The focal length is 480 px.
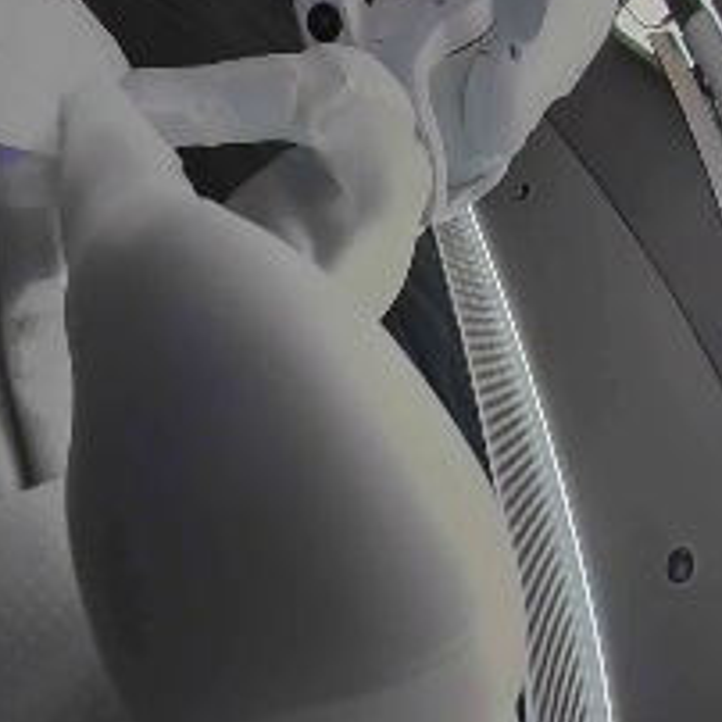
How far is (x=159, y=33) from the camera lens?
41.04 inches

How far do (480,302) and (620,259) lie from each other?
60.8 cm

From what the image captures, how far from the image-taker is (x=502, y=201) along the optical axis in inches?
85.90

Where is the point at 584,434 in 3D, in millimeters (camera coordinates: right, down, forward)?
(733, 208, 1555)

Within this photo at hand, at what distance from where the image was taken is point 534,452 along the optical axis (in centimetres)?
164.5

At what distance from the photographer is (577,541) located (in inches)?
56.56

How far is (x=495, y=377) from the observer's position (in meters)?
1.88

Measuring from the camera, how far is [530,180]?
6.850ft

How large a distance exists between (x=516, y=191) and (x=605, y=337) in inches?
30.58

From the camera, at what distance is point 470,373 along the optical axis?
77.73 inches

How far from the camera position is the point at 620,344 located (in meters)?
1.55

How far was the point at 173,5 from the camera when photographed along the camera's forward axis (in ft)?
3.87

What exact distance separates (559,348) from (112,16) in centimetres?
166.6

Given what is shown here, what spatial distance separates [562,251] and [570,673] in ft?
3.85

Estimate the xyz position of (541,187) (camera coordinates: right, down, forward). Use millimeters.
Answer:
(811, -558, 2029)

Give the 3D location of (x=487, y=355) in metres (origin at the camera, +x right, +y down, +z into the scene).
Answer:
(0.505, -0.006, 1.942)
